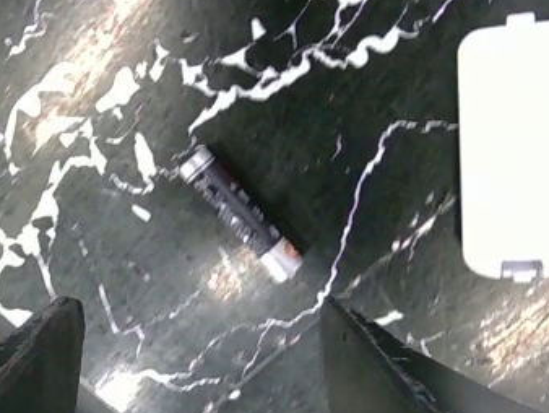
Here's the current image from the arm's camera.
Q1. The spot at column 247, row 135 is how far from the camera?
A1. 17.5 centimeters.

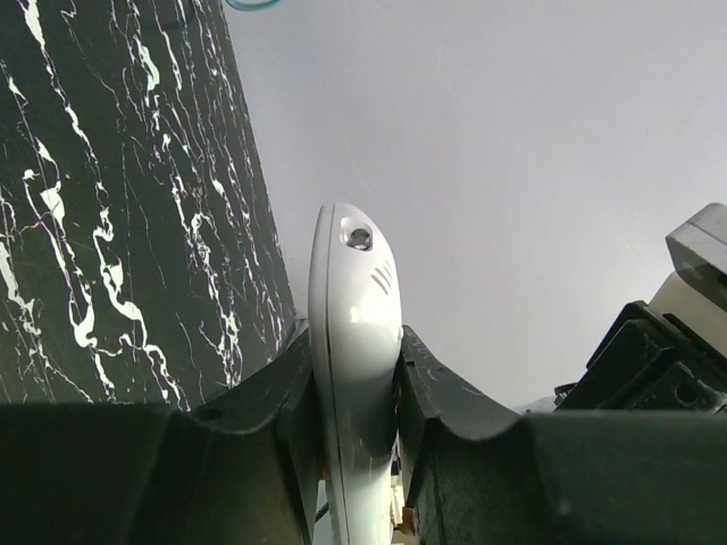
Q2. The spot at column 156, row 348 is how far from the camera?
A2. 33.0 centimeters.

